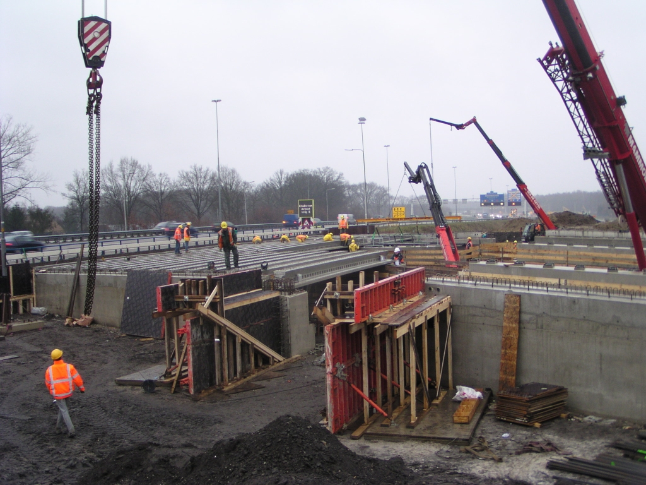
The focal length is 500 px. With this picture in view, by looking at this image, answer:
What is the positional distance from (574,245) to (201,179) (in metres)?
51.1

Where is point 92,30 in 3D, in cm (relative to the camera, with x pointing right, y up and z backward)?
(-560, 514, -1211)

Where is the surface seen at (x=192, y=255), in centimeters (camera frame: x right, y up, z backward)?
(-647, -64, -2480)

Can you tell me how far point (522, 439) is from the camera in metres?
9.46

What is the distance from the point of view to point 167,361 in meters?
12.5

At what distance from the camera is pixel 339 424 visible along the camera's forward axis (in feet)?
32.9

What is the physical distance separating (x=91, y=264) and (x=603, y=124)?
1723 cm

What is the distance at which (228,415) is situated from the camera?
1062cm

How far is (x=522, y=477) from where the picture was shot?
25.6ft

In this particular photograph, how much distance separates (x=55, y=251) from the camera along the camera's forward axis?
25781mm

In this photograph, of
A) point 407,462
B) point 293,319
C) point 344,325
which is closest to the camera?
point 407,462

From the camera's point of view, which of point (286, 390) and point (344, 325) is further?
point (286, 390)

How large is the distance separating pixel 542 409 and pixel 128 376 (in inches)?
379

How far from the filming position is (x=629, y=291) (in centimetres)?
1083

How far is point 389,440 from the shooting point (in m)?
9.61

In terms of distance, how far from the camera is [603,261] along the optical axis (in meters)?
18.8

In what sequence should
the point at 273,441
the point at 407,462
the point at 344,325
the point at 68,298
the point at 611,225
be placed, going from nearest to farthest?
the point at 273,441 → the point at 407,462 → the point at 344,325 → the point at 68,298 → the point at 611,225

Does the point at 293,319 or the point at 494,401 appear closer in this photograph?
the point at 494,401

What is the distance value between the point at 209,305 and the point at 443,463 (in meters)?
6.61

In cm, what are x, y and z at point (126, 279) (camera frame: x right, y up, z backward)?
(-709, -133, -1800)

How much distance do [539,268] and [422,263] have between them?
1092 cm

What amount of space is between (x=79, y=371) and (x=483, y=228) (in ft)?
188

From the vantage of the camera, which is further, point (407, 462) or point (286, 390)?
point (286, 390)
